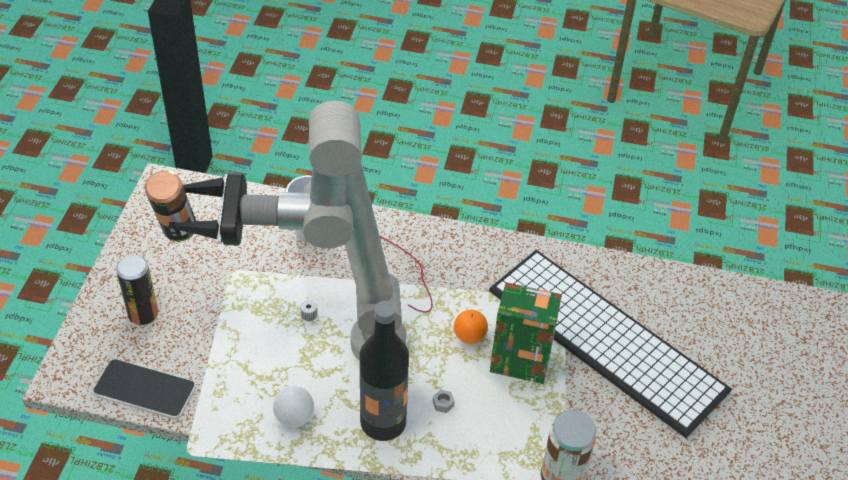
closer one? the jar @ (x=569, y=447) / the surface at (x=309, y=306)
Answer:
The jar @ (x=569, y=447).
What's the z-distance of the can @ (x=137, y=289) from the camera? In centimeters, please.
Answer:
~196 centimeters.
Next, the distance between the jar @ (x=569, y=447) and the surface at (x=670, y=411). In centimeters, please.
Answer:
~28 centimeters.
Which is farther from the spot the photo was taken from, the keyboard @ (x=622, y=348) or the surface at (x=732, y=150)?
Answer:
The surface at (x=732, y=150).
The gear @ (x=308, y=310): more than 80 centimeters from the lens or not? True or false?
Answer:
True.
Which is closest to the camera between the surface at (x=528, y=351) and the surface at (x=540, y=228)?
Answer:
The surface at (x=528, y=351).
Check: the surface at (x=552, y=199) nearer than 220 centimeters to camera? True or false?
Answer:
False.
